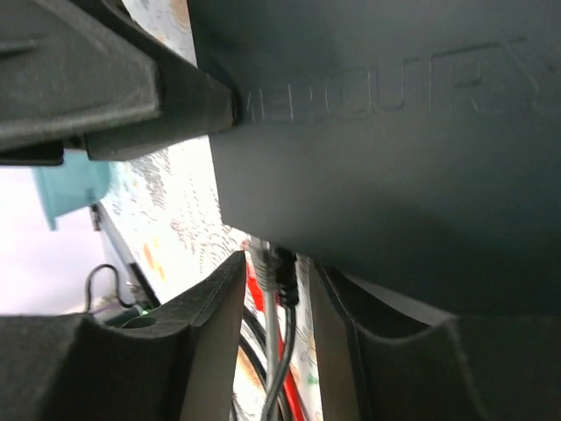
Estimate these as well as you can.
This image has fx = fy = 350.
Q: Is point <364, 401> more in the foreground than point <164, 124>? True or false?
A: true
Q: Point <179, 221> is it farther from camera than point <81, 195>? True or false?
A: false
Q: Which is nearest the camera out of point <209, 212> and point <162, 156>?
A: point <209, 212>
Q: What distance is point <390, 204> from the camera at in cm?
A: 8.4 cm
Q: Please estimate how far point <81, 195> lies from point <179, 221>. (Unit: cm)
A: 21.5 cm
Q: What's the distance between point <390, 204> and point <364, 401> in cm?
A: 4.4 cm
